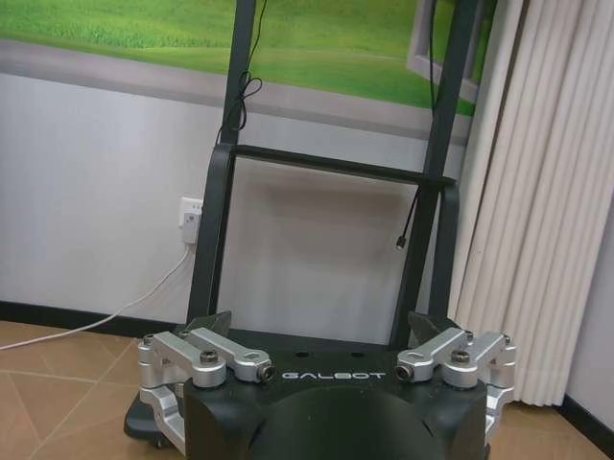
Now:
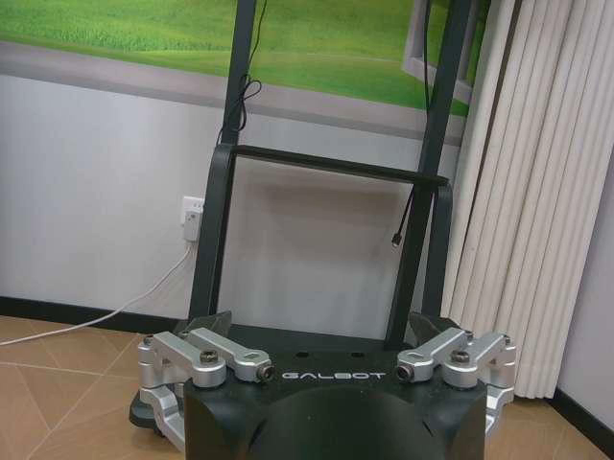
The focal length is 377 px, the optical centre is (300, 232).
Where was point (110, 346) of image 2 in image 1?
[106, 351]
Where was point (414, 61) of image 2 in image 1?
[419, 59]
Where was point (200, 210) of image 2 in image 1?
[198, 211]
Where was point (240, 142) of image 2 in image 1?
[240, 142]
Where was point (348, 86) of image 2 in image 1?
[351, 85]
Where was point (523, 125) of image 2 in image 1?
[532, 124]
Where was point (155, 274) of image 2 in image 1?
[153, 277]
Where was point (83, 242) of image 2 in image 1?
[79, 245]
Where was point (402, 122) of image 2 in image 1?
[406, 121]
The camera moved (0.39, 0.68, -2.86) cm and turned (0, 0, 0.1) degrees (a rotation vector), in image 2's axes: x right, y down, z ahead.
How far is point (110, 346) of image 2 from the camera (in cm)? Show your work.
Same point in image 1: (106, 351)
Lens distortion: small
Corrected for the turn = (106, 351) rotated by (0, 0, -0.1) degrees = (106, 351)
Disparity in y = 351 - 346 = 5 px, too small to triangulate
Depth ≈ 102.3 cm
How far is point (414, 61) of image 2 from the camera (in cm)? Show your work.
Same point in image 1: (419, 59)
Lens distortion: small
Corrected for the turn = (419, 59) rotated by (0, 0, -0.1) degrees = (419, 59)
Disparity in x = 419 - 414 = 5 px, too small to triangulate
Depth ≈ 103.4 cm
